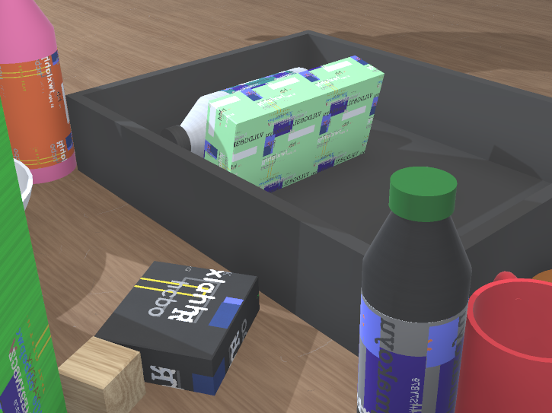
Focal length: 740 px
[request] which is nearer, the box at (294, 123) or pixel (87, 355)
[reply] pixel (87, 355)
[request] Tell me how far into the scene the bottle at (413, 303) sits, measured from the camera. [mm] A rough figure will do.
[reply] 337
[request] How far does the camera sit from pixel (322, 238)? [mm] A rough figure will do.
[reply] 443
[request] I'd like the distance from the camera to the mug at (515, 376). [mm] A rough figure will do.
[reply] 342
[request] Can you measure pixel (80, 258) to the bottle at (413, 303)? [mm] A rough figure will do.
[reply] 309
